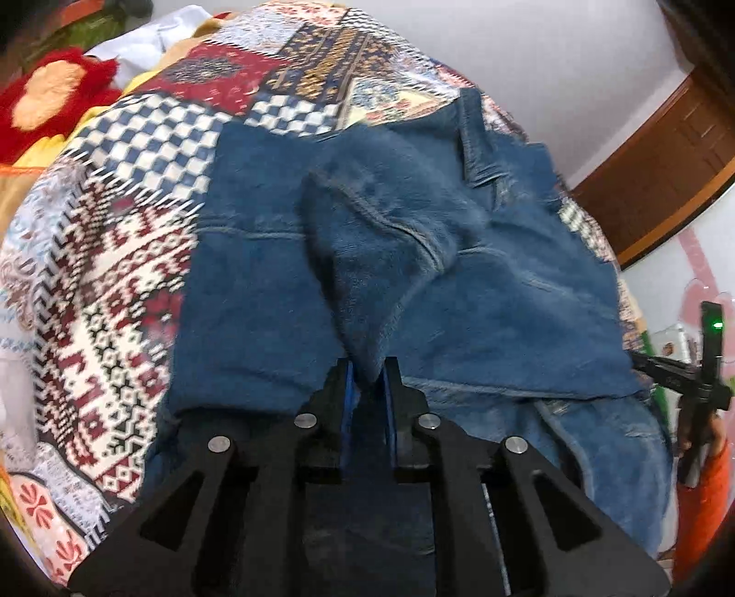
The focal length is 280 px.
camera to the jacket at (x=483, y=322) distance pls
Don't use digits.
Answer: Six inches.
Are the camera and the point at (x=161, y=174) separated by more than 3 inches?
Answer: Yes.
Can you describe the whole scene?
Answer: A blue denim garment is laid out on a colourful covering, with part of it folded over near a black two-fingered gripper. At the right edge, someone in an orange sleeve is near another black device with a green light. A brown door and a pale wall are in the background.
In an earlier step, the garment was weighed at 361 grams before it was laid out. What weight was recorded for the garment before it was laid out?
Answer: 361 grams
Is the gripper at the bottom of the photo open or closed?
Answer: It is slightly open, with a narrow gap between its two black fingertips.
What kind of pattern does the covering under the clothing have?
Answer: It has a patchwork pattern that includes checks, stripes and red-and-white geometric shapes.
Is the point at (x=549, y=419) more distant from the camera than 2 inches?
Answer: Yes.
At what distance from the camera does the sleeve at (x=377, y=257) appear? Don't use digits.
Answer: Six inches.
